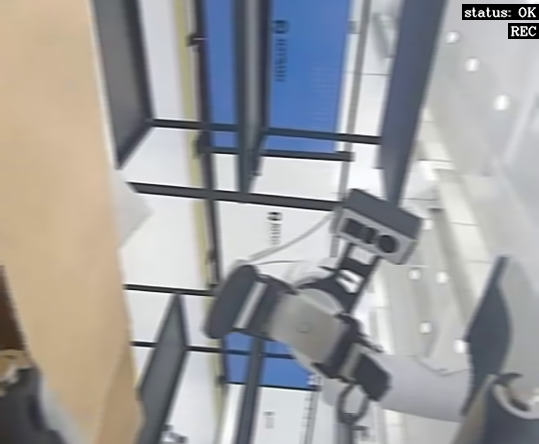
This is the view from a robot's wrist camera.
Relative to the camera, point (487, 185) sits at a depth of 576 centimeters.
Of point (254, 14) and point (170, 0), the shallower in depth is point (254, 14).
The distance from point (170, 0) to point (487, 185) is 447 centimeters.
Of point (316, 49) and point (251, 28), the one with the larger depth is point (316, 49).
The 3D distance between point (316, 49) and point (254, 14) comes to 214 centimeters.
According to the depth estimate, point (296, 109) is 321 centimeters from the camera.
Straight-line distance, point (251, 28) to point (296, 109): 232 centimeters.
